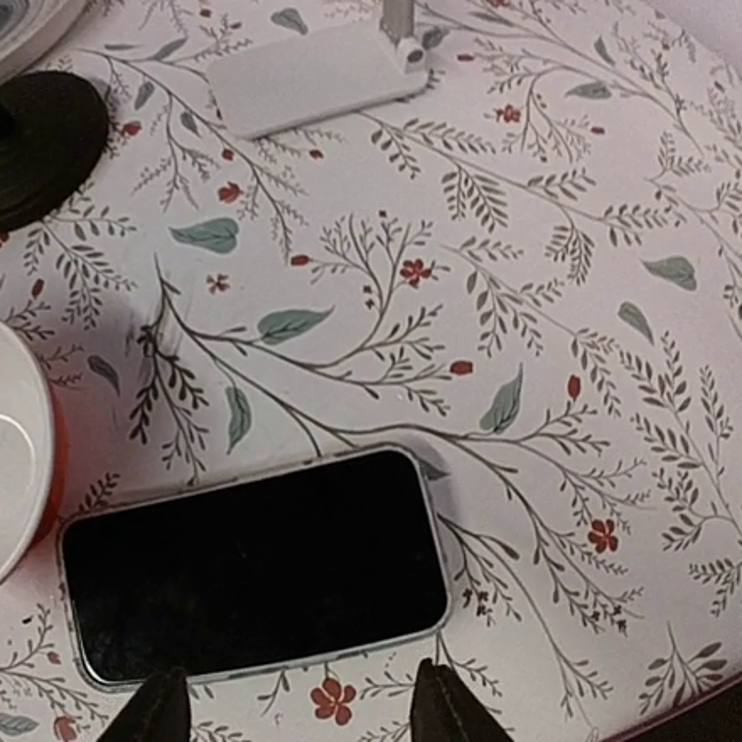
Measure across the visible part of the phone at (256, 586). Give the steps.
Real size ≈ 7.0 cm
Endpoints: (232, 484), (275, 664)
Apparent size = √((275 - 232)² + (664 - 484)²) = 185 px
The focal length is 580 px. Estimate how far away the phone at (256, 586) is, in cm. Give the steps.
Depth = focal length × real size / apparent size = 580 × 7.0 / 185 = 21.9 cm
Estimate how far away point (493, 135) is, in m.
0.26
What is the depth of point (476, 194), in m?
0.25
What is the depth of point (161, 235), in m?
0.26
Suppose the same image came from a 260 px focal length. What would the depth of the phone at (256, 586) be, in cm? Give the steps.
Depth = focal length × real size / apparent size = 260 × 7.0 / 185 = 9.8 cm
